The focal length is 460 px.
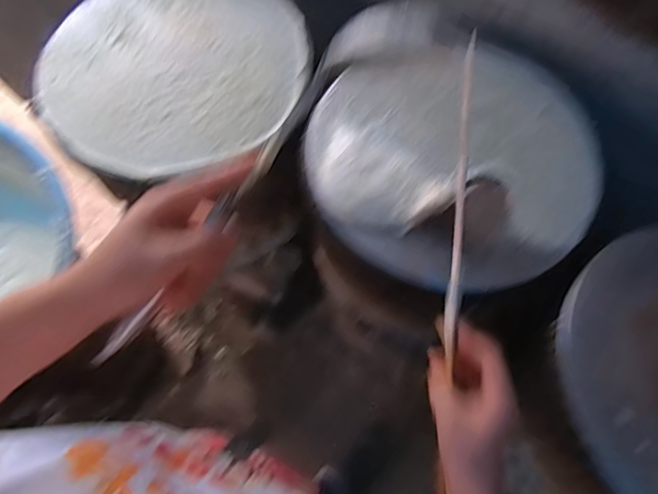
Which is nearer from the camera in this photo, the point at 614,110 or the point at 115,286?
the point at 115,286

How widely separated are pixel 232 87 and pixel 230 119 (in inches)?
1.99

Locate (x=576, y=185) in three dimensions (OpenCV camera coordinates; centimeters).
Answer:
(31.7, -7.8, 57.2)

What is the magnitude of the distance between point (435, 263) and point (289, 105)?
0.300 metres

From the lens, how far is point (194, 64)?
25.76 inches

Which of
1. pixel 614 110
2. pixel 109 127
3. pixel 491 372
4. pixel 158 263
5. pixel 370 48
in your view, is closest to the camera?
pixel 370 48

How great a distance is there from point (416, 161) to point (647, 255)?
0.306 metres

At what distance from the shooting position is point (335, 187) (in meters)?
0.552

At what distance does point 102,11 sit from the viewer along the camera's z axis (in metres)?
0.686

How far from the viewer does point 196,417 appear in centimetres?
133.0

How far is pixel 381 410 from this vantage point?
123.0cm

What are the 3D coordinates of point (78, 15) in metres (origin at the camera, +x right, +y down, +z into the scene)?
(-0.370, -0.343, 0.688)

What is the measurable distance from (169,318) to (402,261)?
1.043 metres

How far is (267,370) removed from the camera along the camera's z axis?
137.1cm

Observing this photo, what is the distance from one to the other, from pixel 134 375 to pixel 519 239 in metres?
1.005

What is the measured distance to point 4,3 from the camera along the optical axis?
3.021 feet

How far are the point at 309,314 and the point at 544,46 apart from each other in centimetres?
93.7

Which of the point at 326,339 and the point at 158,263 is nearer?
the point at 158,263

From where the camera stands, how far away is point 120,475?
284 millimetres

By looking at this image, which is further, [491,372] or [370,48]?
[491,372]

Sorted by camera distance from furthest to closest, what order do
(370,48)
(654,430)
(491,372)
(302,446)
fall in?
(302,446), (654,430), (491,372), (370,48)

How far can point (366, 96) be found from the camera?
0.620m

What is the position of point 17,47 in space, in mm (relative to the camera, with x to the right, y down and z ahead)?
(-662, -426, 1000)
